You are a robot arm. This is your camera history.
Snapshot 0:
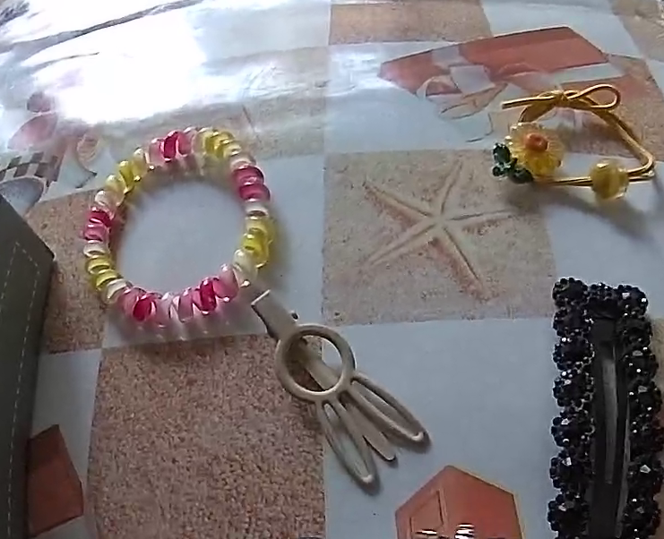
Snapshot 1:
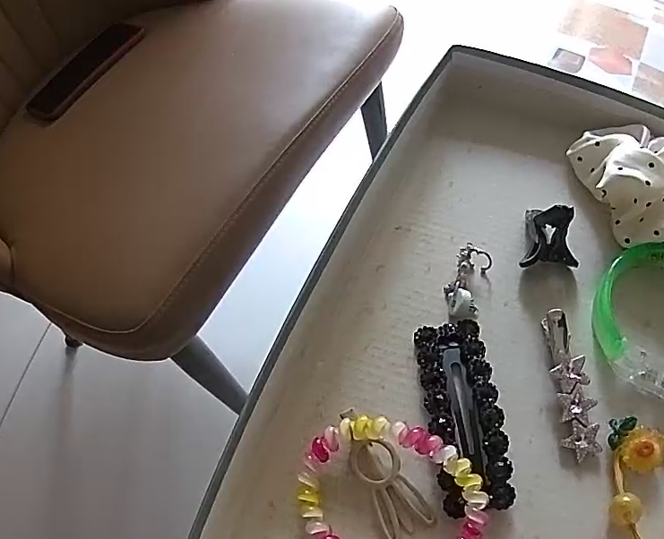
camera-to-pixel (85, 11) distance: 64.9cm
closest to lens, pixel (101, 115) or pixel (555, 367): pixel (555, 367)
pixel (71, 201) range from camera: 50.5cm
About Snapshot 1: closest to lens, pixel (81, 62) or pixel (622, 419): pixel (622, 419)
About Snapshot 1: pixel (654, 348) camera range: 21.2cm
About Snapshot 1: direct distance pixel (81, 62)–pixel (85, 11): 9.7cm
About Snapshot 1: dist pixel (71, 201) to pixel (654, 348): 50.5cm
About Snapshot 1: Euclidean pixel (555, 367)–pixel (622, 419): 3.6cm
